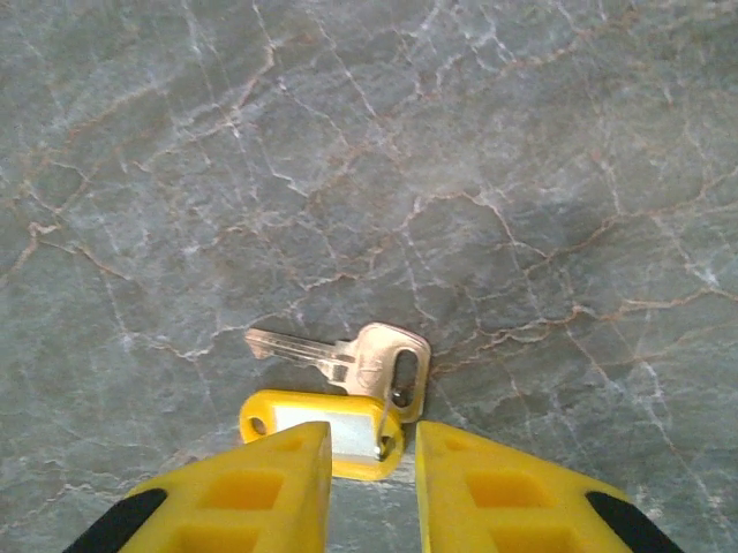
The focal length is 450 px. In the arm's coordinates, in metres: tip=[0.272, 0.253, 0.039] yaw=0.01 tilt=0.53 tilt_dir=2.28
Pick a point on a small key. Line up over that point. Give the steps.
Small key: pixel (358, 365)
Going straight down, the gripper lands at: (404, 409)
Offset right in the image ≈ -0.013 m
Offset up in the image ≈ 0.009 m
Image right, in the arm's axes = (cos(yaw), sin(yaw)) = (cos(0.01), sin(0.01)) = (1.000, 0.010)
Image up, in the arm's axes = (-sin(yaw), cos(yaw)) = (-0.010, 1.000)
Move = offset right * image right + offset up * image up = -0.013 * (1.000, 0.010) + 0.009 * (-0.010, 1.000) = (-0.013, 0.009) m
Target = tip + move = (0.272, 0.253) + (-0.013, 0.009) = (0.259, 0.262) m
Distance to move = sqrt((-0.013)^2 + 0.009^2) = 0.016 m
Lined up already (within 0.02 m)? 0.016 < 0.02, so yes
